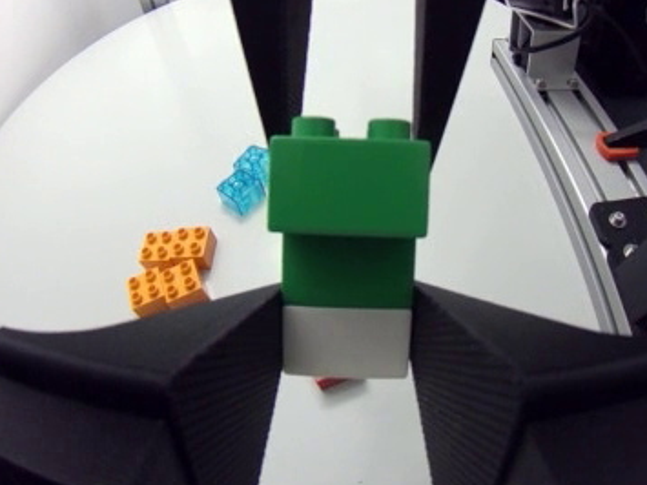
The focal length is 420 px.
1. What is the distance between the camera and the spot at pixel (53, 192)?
about 44.6 cm
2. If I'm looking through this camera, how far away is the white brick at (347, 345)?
about 10.0 cm
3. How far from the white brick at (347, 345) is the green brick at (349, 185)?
about 4.2 cm
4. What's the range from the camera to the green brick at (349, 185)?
about 8.0 cm
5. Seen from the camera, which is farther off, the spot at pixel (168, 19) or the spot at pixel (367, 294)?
the spot at pixel (168, 19)
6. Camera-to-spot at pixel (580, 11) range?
about 29.7 cm
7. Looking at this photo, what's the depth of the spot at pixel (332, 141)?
about 7.9 cm
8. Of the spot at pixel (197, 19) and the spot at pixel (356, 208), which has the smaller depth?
the spot at pixel (356, 208)
